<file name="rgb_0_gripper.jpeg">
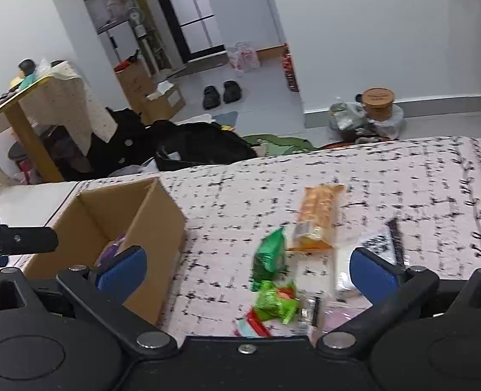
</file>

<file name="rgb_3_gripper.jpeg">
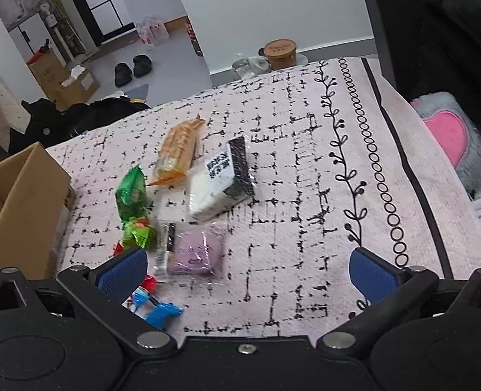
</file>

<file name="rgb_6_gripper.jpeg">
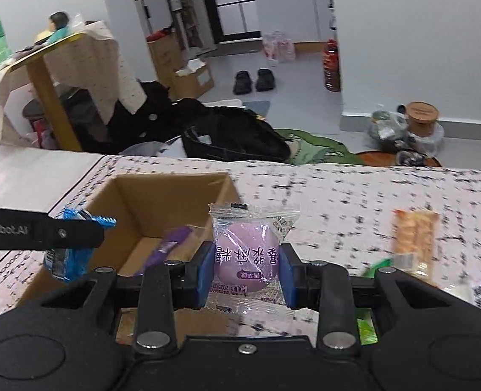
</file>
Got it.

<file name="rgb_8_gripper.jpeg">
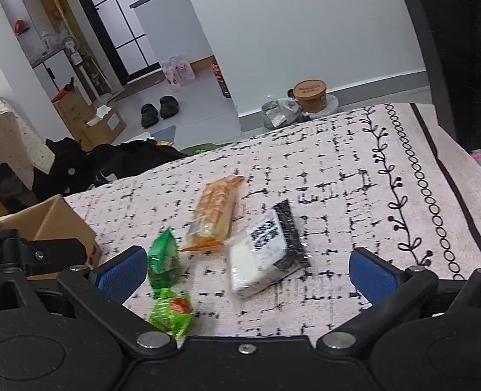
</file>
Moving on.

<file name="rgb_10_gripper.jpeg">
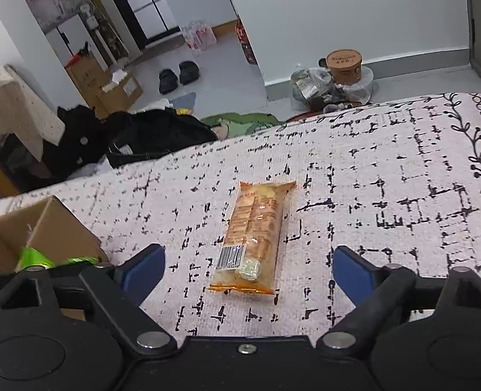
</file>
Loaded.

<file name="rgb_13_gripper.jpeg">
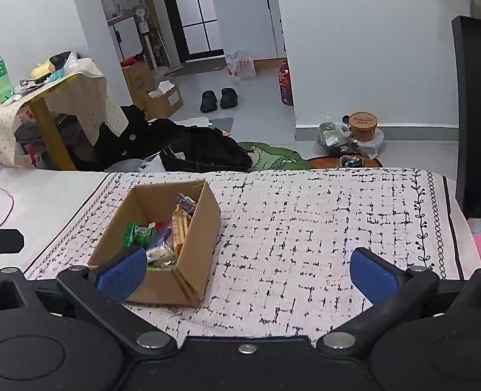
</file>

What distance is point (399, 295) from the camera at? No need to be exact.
~7 centimeters
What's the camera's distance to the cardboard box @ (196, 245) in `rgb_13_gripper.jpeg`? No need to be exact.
~45 centimeters
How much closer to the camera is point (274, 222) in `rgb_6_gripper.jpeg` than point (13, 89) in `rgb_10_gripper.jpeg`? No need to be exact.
63 centimeters
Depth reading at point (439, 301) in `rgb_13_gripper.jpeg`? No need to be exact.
~8 centimeters
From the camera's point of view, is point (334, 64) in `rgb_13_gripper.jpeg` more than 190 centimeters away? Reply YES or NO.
NO
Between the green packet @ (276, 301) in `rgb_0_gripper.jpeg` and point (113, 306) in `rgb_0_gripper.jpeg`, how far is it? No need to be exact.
~21 centimeters
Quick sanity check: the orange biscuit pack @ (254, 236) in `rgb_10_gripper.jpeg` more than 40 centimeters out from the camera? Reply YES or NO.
NO
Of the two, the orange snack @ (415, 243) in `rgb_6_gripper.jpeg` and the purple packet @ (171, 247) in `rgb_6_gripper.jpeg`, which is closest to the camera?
the orange snack
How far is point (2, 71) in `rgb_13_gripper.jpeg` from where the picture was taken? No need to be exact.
~85 centimeters
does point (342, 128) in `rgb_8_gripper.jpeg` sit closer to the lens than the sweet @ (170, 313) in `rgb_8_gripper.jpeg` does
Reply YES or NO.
NO
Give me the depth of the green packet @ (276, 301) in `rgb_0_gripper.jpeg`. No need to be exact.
~26 centimeters
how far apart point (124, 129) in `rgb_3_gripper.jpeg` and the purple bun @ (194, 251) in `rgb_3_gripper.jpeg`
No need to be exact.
~29 centimeters
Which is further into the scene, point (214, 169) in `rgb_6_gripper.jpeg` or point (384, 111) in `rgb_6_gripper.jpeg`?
point (384, 111) in `rgb_6_gripper.jpeg`
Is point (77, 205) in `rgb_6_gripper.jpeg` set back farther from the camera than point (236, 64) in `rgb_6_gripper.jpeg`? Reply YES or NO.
NO
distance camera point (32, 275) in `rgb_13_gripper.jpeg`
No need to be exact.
~55 centimeters
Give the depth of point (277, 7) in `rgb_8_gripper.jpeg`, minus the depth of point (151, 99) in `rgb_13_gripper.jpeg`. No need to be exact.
-99 centimeters
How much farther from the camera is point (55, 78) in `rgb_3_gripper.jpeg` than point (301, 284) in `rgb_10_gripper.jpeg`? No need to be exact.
153 centimeters
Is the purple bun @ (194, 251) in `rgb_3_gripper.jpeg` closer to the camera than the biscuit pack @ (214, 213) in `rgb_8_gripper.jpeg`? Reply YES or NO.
YES
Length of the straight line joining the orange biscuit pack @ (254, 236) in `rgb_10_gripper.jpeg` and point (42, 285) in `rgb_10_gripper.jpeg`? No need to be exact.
~16 centimeters
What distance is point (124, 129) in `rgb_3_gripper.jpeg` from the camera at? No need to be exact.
~45 centimeters
